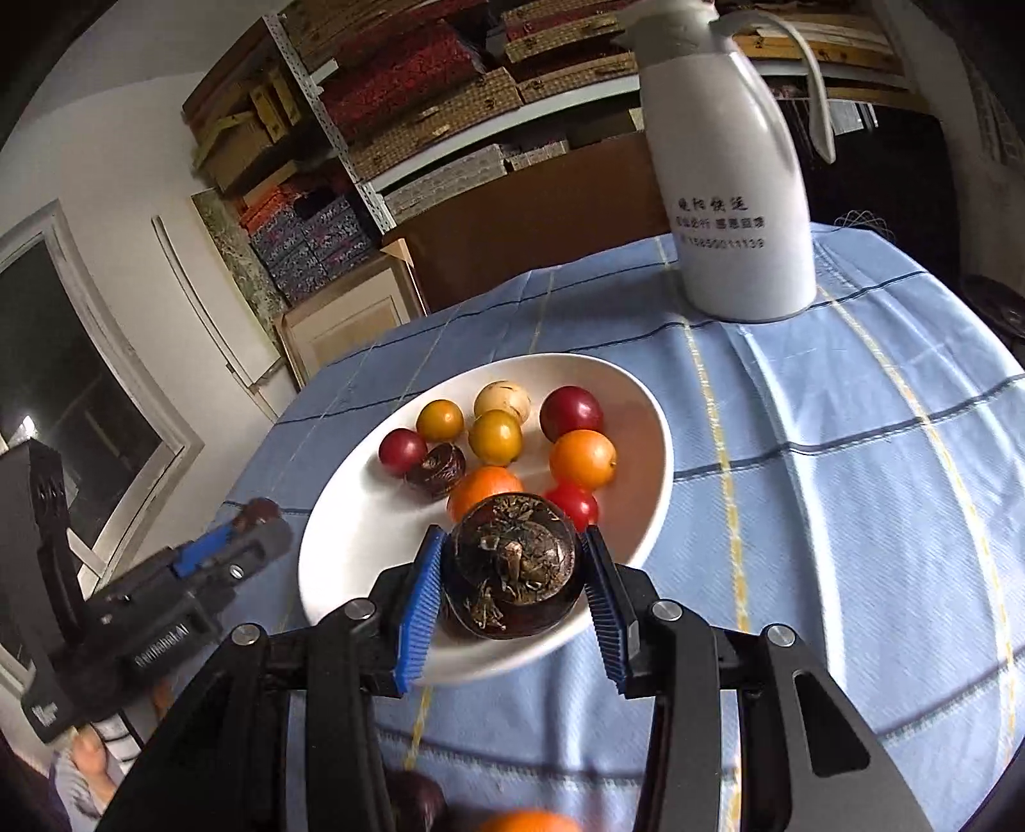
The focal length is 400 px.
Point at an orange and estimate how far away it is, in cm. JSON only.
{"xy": [582, 457], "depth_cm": 20.8}
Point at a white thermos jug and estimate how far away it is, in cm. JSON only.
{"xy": [724, 157], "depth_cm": 20.9}
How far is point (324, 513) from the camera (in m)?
0.28
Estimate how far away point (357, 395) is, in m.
0.51
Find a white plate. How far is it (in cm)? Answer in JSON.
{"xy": [368, 524], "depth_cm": 28.2}
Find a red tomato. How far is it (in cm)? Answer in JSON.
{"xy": [571, 498], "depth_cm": 19.6}
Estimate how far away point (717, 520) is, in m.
0.19
